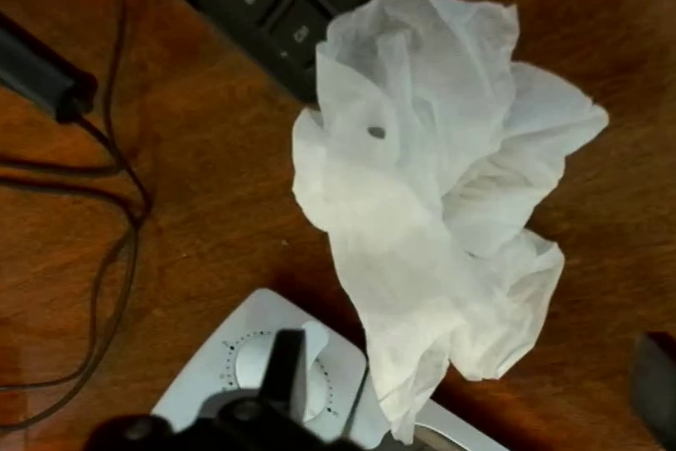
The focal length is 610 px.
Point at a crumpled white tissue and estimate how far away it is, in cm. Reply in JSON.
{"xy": [431, 201], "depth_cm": 21.5}
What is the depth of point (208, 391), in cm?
21.8
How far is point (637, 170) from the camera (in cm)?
22.8
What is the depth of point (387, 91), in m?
0.200
